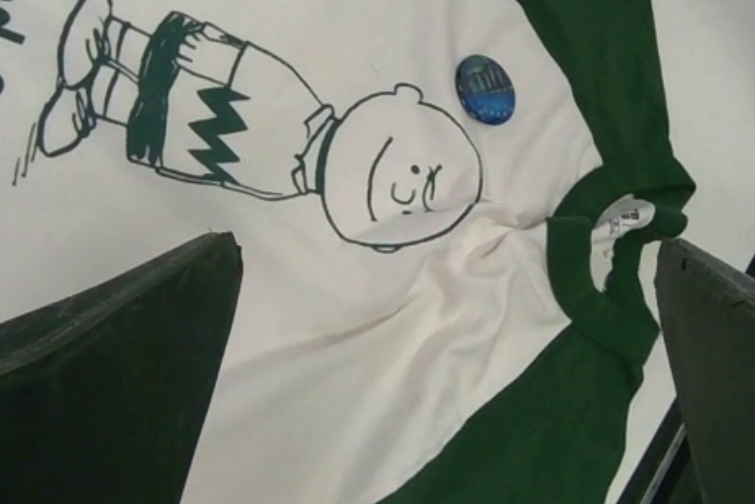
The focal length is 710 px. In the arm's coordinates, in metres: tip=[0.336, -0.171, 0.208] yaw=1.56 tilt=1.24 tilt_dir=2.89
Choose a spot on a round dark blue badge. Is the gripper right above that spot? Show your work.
Round dark blue badge: pixel (481, 77)
Going straight down, the gripper lands at: (202, 310)
Gap right in the image ~ 0.142 m
Gap up in the image ~ 0.143 m
Image right, in the arm's axes = (cos(yaw), sin(yaw)) = (cos(1.56), sin(1.56)) = (0.011, 1.000)
Image up, in the arm's axes = (-sin(yaw), cos(yaw)) = (-1.000, 0.011)
Move = gap right * image right + gap up * image up = 0.142 * (0.011, 1.000) + 0.143 * (-1.000, 0.011) = (-0.141, 0.144) m
Target = tip + move = (0.336, -0.171) + (-0.141, 0.144) = (0.195, -0.027) m
Length of the move = sqrt((-0.141)**2 + 0.144**2) = 0.202 m
Lined up (within 0.02 m)? 0.202 >= 0.02, so no
